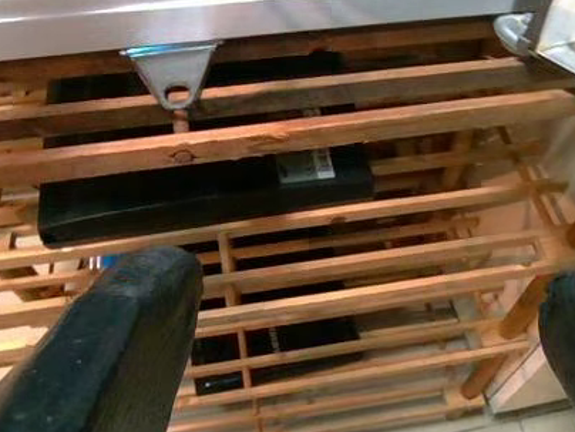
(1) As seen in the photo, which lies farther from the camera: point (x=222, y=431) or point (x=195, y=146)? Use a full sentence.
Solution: Looking at point (x=222, y=431) and point (x=195, y=146), the one further back is point (x=222, y=431).
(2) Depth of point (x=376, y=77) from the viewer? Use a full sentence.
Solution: Point (x=376, y=77) appears at a camera distance of 0.280m.
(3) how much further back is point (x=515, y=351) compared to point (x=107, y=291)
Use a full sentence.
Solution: Relative to point (x=107, y=291), point (x=515, y=351) is further back by 0.628m.
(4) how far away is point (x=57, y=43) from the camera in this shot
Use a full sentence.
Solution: The distance between the lens and point (x=57, y=43) is 0.285m.
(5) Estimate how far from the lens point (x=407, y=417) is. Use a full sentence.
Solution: Seen from the camera, point (x=407, y=417) lies at a depth of 0.825m.
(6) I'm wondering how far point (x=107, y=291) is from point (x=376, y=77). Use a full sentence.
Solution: Between point (x=376, y=77) and point (x=107, y=291), the distance is 0.228m.
